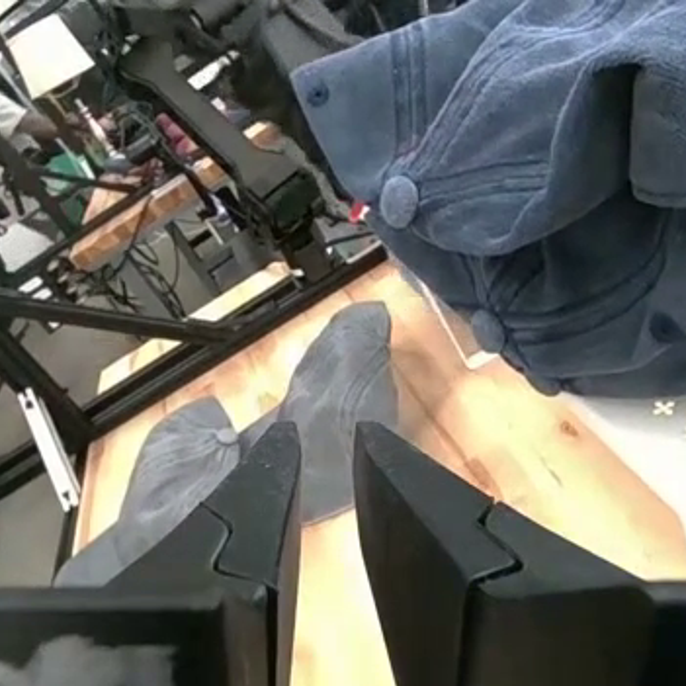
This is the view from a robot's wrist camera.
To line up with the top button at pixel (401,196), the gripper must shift right.
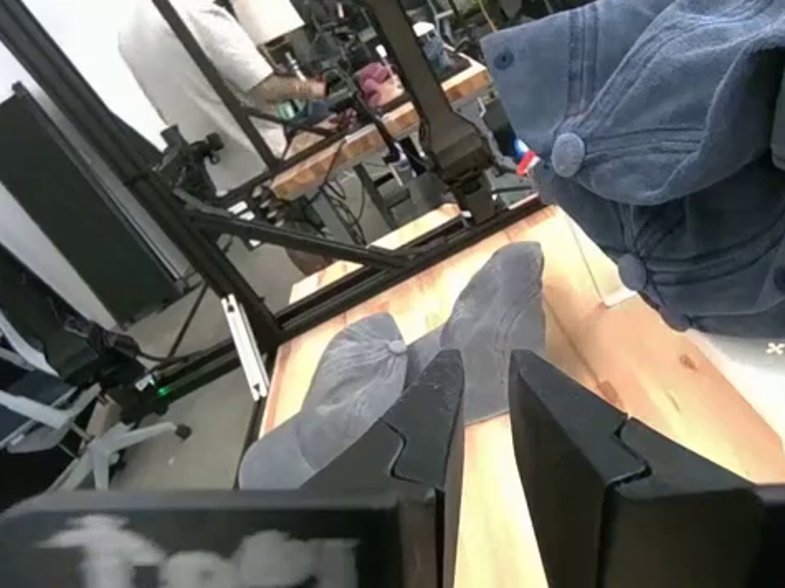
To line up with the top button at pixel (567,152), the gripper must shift right.
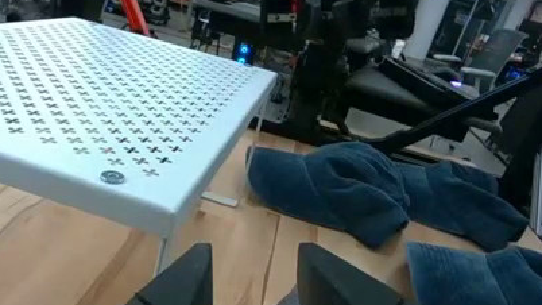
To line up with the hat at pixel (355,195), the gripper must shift right.
